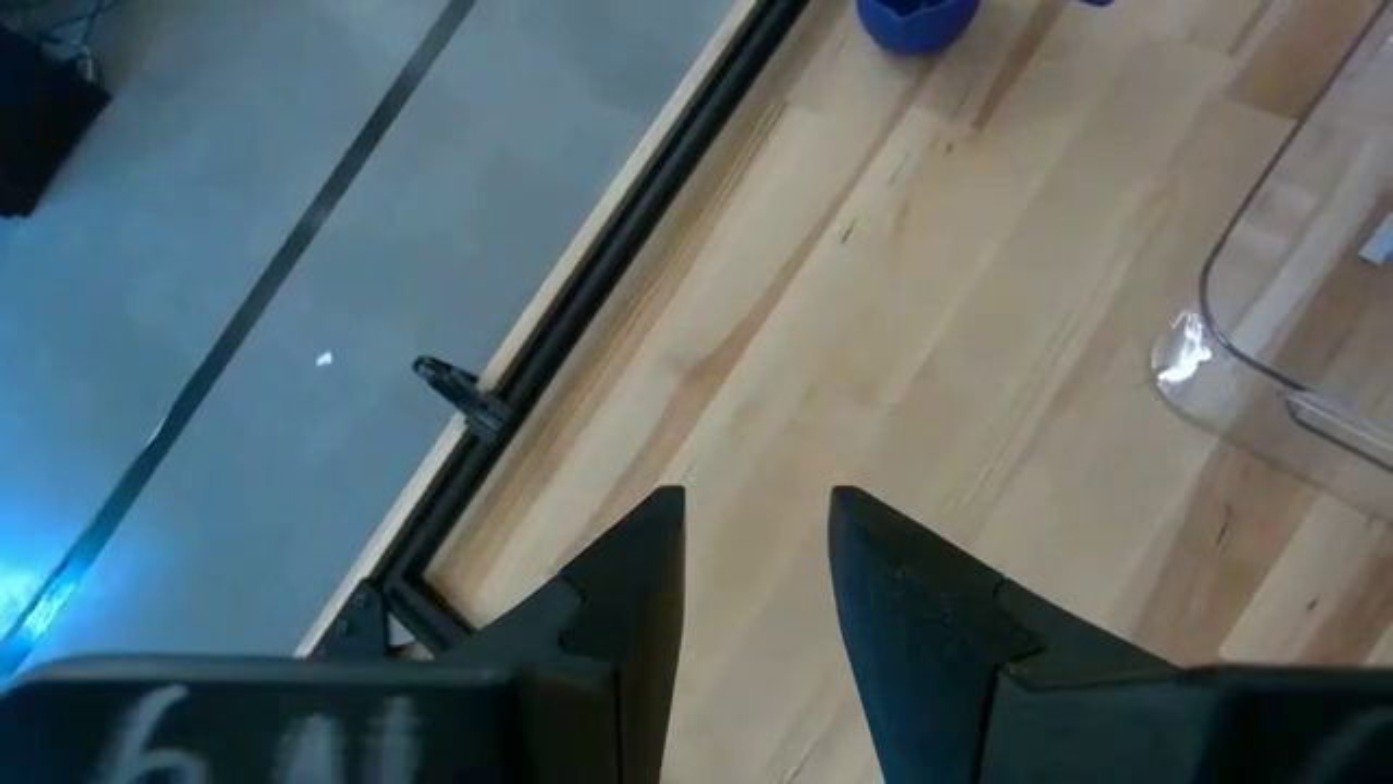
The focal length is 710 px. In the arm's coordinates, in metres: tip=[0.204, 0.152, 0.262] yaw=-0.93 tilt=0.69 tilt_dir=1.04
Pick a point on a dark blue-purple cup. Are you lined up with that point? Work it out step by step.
Dark blue-purple cup: at (917, 33)
Where the gripper would land if lowered vertically: (889, 575)
Error right in the image ≈ 0.040 m
Error up in the image ≈ 0.292 m
Image right, in the arm's axes = (cos(yaw), sin(yaw)) = (cos(-0.93), sin(-0.93)) = (0.598, -0.802)
Image up, in the arm's axes = (-sin(yaw), cos(yaw)) = (0.802, 0.598)
Move = error right * image right + error up * image up = 0.040 * (0.598, -0.802) + 0.292 * (0.802, 0.598) = (0.258, 0.143) m
New position = tip + move = (0.204, 0.152) + (0.258, 0.143) = (0.462, 0.295) m
Distance to move = sqrt(0.258^2 + 0.143^2) = 0.295 m
Lined up (within 0.02 m)? 0.295 >= 0.02, so no
